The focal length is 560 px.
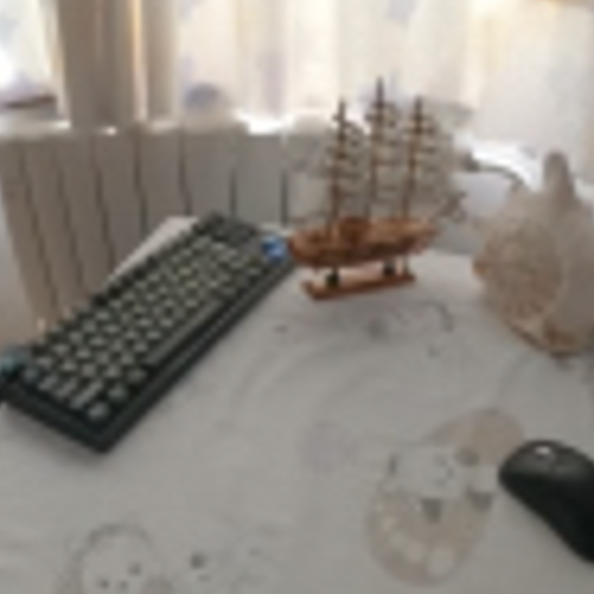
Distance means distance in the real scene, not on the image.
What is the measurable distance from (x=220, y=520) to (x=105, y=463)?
10.9 cm

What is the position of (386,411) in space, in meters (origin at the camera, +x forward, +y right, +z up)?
(0.470, 0.077, -0.097)

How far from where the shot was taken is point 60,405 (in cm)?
41.9

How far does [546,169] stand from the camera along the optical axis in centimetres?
55.8

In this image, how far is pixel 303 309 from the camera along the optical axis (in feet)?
1.963

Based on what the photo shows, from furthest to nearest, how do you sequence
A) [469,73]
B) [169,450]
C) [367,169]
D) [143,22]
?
[469,73] > [143,22] > [367,169] > [169,450]

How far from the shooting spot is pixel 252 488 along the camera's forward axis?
0.396 m

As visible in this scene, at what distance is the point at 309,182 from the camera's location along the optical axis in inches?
21.19

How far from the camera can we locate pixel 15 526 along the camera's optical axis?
35.1cm

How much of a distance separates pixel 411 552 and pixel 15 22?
1082 millimetres

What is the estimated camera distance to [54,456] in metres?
0.412

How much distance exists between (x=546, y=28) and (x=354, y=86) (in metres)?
0.294

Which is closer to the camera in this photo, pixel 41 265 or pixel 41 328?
pixel 41 265

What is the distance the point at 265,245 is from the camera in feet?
2.154

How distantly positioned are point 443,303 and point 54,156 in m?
0.734

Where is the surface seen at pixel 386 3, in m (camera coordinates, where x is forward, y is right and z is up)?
(0.721, 0.125, 0.436)

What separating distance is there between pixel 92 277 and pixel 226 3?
590mm

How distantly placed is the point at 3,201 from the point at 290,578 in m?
0.978

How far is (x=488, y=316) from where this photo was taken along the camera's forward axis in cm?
60.5

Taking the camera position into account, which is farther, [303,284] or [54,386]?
[303,284]

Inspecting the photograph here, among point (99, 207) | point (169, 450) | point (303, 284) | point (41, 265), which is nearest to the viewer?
point (169, 450)

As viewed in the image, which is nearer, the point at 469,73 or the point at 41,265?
the point at 469,73

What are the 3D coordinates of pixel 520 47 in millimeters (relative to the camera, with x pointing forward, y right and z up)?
(698, 310, 375)
